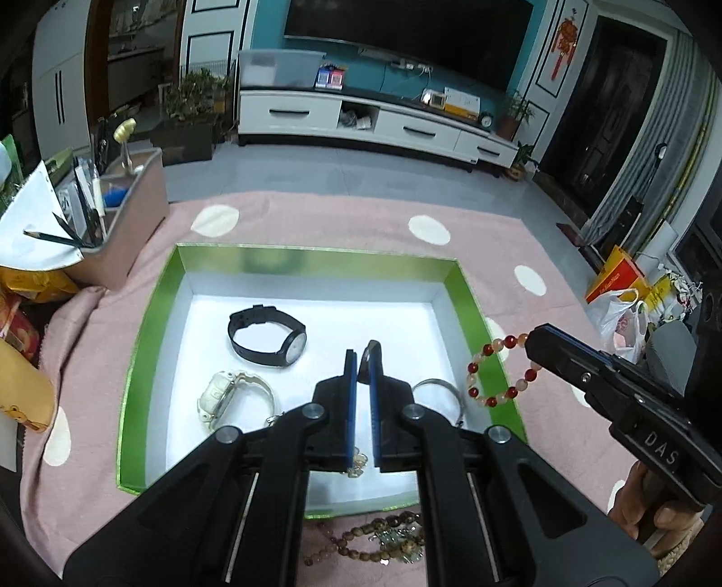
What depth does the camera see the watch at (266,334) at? about 9.9 inches
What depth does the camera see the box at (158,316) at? about 7.0 inches
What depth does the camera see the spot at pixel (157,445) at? about 5.6 inches
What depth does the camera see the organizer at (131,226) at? about 9.5 inches
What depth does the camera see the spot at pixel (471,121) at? about 65.6 inches
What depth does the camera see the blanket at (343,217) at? about 15.6 inches
